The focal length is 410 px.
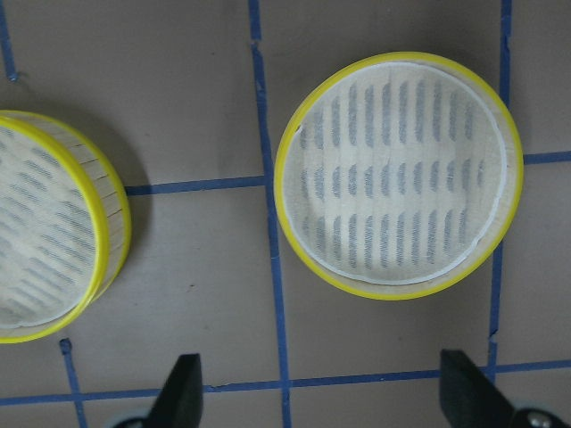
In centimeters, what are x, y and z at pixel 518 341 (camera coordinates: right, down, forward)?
(26.2, 14.4, 46.7)

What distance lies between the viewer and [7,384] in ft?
1.592

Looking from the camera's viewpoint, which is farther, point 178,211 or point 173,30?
point 178,211

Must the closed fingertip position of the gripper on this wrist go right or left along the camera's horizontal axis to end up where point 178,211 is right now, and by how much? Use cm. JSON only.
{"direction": "left", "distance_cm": 12.6}

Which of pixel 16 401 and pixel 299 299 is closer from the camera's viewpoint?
pixel 299 299

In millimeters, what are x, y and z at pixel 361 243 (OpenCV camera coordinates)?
(76, 31, 425)

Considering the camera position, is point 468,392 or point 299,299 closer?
point 468,392

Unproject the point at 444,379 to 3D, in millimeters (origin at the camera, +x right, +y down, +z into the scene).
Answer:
(51, 54, 136)

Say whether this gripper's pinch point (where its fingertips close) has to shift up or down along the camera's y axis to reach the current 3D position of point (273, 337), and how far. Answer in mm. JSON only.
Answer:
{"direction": "down", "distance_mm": 82}

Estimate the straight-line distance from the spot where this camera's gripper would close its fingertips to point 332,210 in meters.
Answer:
0.267

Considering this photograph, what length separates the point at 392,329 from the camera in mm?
467

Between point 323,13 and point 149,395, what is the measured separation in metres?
0.458

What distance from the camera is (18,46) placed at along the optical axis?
1.310 ft

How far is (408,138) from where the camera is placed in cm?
40.1

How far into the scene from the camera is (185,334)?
46.8 centimetres

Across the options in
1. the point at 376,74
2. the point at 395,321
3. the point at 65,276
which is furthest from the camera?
the point at 395,321

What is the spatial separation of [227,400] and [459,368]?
415mm

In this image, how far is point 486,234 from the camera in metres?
0.409

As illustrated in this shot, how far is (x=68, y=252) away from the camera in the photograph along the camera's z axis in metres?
0.416

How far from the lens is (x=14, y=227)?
41.1cm

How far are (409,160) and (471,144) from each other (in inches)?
2.33

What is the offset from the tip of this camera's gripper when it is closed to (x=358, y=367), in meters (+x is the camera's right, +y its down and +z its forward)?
(0.070, 0.119, 0.317)

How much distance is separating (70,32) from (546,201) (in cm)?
50.7

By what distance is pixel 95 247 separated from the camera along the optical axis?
37.7 centimetres

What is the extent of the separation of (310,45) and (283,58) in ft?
0.095

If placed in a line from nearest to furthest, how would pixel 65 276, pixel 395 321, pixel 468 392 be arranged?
1. pixel 468 392
2. pixel 65 276
3. pixel 395 321

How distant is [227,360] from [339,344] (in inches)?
5.07
